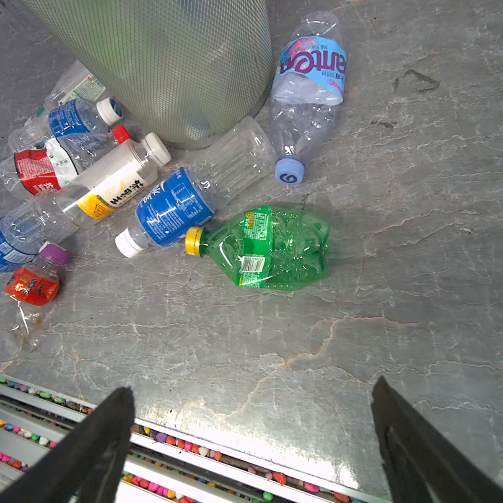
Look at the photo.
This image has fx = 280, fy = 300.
The maximum extent of the green bottle at pixel 266,248 is roughly 0.15 m.
Relative to the camera, the green bottle at pixel 266,248 sits at a depth of 0.30 m.
The green bottle at pixel 266,248 is approximately 0.08 m in width.
The depth of the round pale-green bagged bin at pixel 180,58 is 0.27 m.
